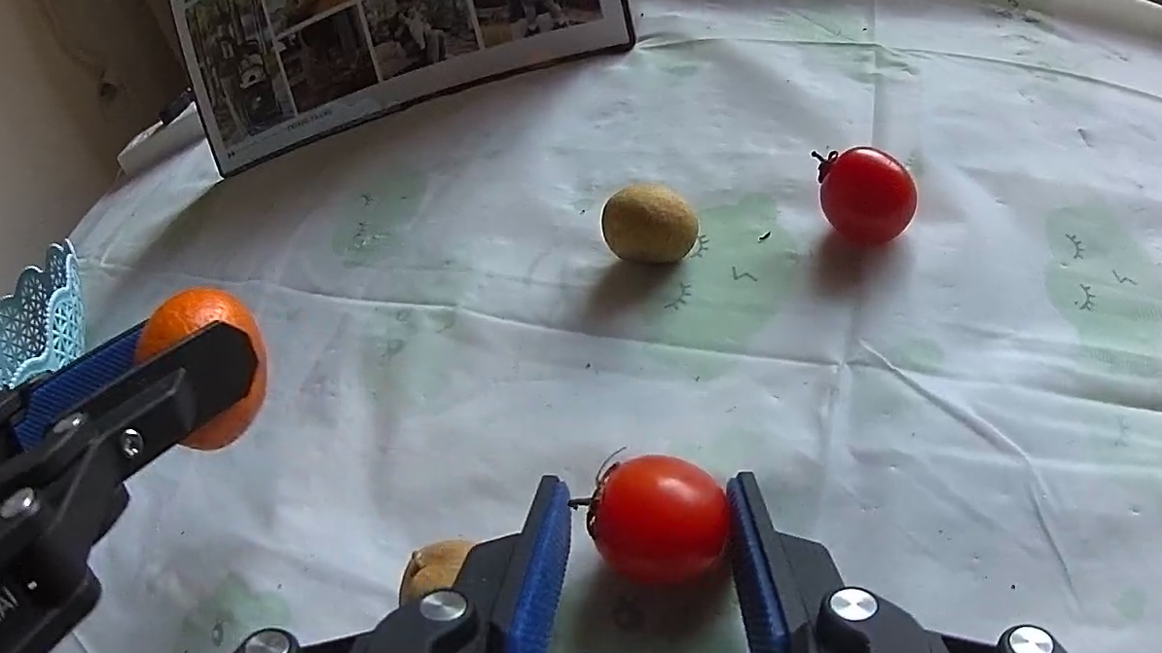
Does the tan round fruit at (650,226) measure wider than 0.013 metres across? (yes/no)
Yes.
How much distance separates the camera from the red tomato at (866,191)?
0.158 metres.
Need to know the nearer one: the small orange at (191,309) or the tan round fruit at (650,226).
The small orange.
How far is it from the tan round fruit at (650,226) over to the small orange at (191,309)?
0.125 metres.
